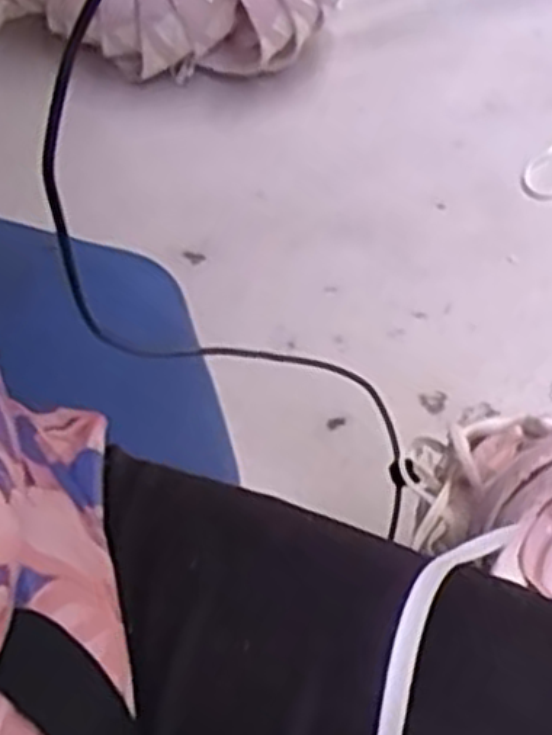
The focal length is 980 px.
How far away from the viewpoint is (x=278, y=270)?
1066mm

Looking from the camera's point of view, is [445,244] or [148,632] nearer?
[148,632]

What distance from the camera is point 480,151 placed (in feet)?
3.725

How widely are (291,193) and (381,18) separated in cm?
31.0

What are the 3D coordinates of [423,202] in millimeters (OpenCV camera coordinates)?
(166, -185, 1100)

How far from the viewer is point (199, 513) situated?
1.345 ft

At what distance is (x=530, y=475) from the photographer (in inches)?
21.79

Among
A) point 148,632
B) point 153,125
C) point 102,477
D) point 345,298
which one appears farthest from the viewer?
point 153,125

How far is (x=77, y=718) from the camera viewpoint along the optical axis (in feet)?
1.053

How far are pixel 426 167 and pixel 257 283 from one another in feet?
0.824

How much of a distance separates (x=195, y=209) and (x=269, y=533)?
798 millimetres

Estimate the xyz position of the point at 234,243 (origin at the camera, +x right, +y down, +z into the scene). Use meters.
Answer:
(-0.045, -0.138, 1.104)

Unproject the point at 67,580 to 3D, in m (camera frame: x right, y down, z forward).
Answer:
(-0.072, 0.074, 0.343)

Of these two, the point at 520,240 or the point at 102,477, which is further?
the point at 520,240

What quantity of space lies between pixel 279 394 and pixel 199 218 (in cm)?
29.2

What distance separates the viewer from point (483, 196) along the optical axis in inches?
42.99

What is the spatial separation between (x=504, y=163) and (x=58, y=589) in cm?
90.4

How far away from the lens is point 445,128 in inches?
45.87

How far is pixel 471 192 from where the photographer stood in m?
1.100

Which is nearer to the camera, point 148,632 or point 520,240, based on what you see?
point 148,632

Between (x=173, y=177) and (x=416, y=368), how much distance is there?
42.1 cm

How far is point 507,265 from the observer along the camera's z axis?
1.023m

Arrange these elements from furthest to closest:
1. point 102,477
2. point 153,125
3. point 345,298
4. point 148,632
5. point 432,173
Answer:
point 153,125 → point 432,173 → point 345,298 → point 102,477 → point 148,632
